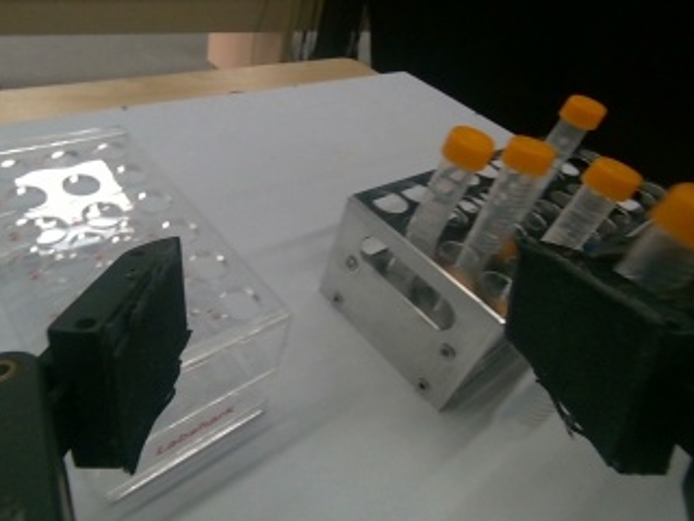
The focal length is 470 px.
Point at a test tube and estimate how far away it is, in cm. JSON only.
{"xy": [610, 179], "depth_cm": 20.5}
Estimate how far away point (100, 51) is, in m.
2.142
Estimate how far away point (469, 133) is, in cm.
20.8
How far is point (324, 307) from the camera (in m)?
0.289
